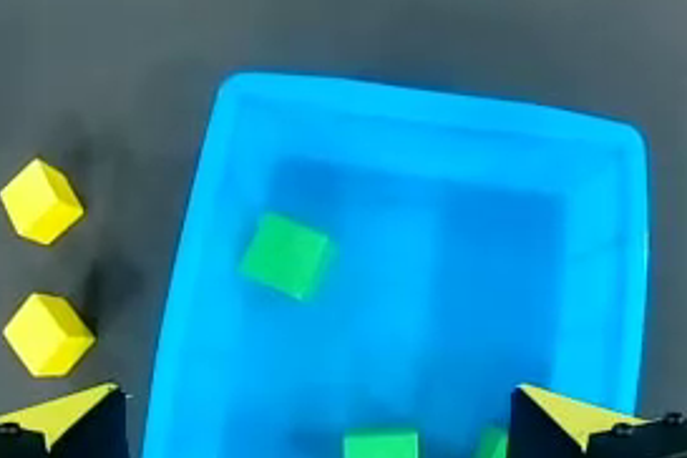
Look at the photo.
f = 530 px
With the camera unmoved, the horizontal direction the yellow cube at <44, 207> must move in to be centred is right.
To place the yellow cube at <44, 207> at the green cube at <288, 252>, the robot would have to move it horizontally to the right in the image.
